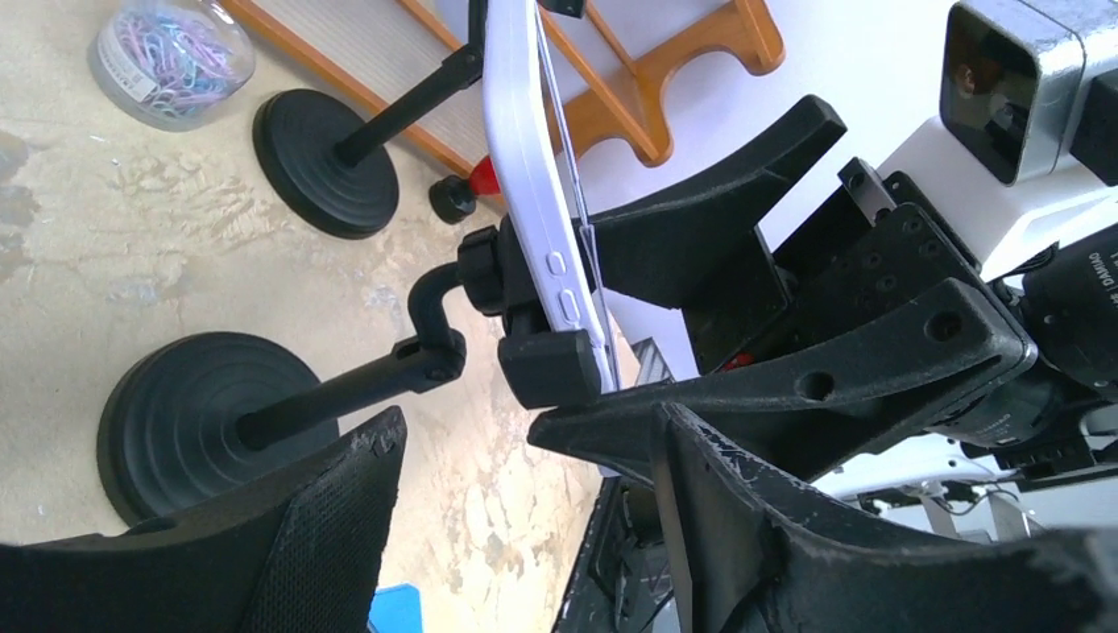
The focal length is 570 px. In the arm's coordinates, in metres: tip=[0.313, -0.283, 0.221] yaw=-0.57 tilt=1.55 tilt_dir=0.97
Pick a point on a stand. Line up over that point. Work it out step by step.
Stand: pixel (223, 409)
Where the gripper would land: (537, 417)
Gap right in the picture ~ -0.009 m
Gap up in the picture ~ 0.069 m
Picture right, in the arm's axes = (cos(yaw), sin(yaw)) = (cos(-0.57), sin(-0.57)) = (0.842, -0.540)
Picture up, in the arm's axes = (-sin(yaw), cos(yaw)) = (0.540, 0.842)
Move = gap right * picture right + gap up * picture up = -0.009 * (0.842, -0.540) + 0.069 * (0.540, 0.842) = (0.030, 0.063) m
New position = tip + move = (0.313, -0.283) + (0.030, 0.063) = (0.343, -0.220) m
Distance to move = sqrt(0.030**2 + 0.063**2) = 0.070 m
Lined up before moving (within 0.02 m)? 0.070 >= 0.02, so no
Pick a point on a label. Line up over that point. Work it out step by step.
Label: pixel (121, 69)
Where the gripper would land: (537, 417)
Gap right in the picture ~ -0.126 m
Gap up in the picture ~ 0.206 m
Picture right, in the arm's axes = (cos(yaw), sin(yaw)) = (cos(-0.57), sin(-0.57)) = (0.842, -0.540)
Picture up, in the arm's axes = (-sin(yaw), cos(yaw)) = (0.540, 0.842)
Move = gap right * picture right + gap up * picture up = -0.126 * (0.842, -0.540) + 0.206 * (0.540, 0.842) = (0.005, 0.241) m
New position = tip + move = (0.313, -0.283) + (0.005, 0.241) = (0.318, -0.042) m
Distance to move = sqrt(0.005**2 + 0.241**2) = 0.241 m
Lined up before moving (within 0.02 m)? 0.241 >= 0.02, so no
